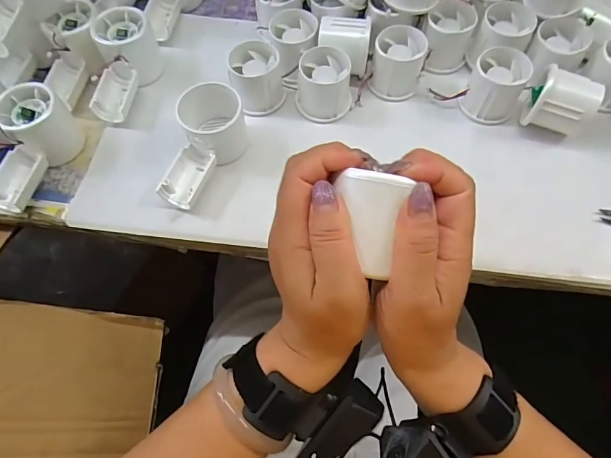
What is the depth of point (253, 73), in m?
0.39
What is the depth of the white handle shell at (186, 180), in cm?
37.8
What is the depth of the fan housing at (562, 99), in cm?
38.7
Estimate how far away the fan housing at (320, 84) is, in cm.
41.4
